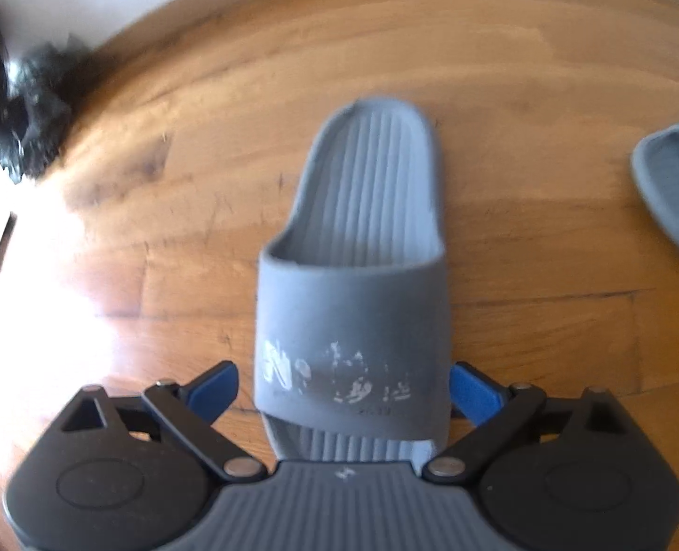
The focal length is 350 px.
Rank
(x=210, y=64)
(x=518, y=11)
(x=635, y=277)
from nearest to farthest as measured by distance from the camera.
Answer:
(x=635, y=277), (x=518, y=11), (x=210, y=64)

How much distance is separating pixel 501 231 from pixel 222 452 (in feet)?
0.68

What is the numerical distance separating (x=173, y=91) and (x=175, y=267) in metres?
0.24

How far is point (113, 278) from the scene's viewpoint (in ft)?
0.99

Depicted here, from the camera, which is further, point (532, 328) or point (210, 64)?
point (210, 64)

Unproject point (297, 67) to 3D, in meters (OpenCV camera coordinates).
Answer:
(-0.044, -0.205, 0.309)

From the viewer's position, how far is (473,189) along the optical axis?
22.8 centimetres

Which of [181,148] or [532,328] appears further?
[181,148]

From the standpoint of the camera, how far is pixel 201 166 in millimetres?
304

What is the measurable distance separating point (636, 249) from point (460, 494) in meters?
0.23

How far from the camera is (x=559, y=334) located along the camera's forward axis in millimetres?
187

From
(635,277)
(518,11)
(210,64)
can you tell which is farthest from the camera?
(210,64)

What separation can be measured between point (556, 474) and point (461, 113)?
0.859ft

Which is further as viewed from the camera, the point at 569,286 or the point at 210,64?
the point at 210,64

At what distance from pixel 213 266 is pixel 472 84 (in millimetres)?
257

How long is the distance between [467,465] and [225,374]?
94 millimetres

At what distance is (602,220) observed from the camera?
0.20m

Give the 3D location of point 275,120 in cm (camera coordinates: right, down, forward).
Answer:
(-5.7, -13.8, 29.4)

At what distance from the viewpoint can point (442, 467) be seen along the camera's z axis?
0.197ft

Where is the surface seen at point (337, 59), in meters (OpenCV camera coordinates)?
(-0.004, -0.206, 0.297)

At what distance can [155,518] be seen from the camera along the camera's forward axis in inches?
1.70

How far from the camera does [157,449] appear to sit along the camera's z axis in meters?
0.06

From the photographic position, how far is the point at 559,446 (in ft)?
0.20
